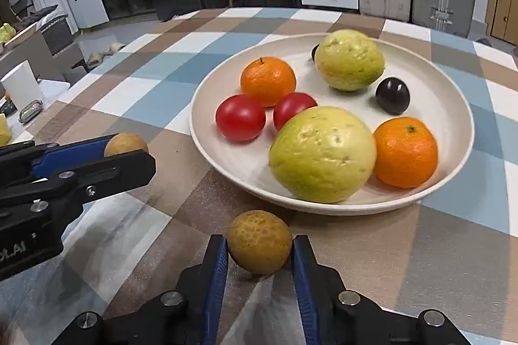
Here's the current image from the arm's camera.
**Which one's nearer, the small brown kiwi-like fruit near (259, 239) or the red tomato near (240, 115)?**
small brown kiwi-like fruit

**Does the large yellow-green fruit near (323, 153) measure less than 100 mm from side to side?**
yep

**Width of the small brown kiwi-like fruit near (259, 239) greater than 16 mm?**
yep

